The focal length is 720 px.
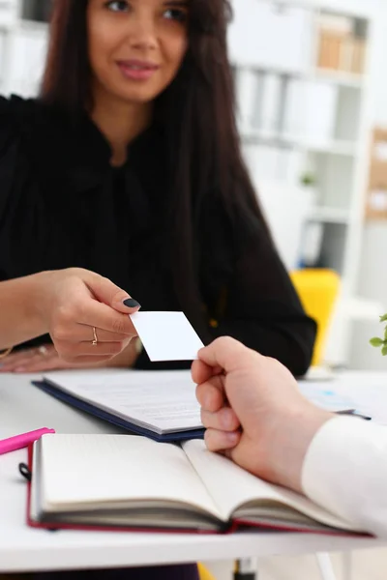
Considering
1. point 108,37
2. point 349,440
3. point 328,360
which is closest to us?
point 349,440

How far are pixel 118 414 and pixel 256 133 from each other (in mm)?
3429

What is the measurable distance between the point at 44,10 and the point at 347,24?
1858 mm

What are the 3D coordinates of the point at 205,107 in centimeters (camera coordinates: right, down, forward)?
(3, -38, 150)

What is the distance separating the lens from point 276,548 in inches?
19.9

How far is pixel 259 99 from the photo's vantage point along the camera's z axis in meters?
4.04

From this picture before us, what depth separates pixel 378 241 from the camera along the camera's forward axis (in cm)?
456

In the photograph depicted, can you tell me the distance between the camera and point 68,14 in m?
1.40

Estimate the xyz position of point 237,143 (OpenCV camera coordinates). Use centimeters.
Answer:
(9, -31, 152)

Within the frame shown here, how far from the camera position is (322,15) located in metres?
4.20

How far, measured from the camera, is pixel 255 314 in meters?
1.35

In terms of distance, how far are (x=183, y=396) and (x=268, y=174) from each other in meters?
3.34

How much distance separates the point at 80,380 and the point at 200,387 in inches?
15.7

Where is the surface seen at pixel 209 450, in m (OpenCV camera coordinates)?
(0.01, 0.15, 0.65)

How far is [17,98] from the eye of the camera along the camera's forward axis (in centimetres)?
142

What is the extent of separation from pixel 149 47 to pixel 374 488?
1034 mm

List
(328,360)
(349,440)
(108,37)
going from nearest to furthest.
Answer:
(349,440)
(108,37)
(328,360)

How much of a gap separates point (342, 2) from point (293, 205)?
2.05m

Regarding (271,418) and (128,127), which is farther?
(128,127)

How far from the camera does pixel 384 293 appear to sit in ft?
14.6

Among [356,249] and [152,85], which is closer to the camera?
[152,85]

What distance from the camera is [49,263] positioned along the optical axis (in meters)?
1.35

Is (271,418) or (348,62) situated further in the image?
(348,62)
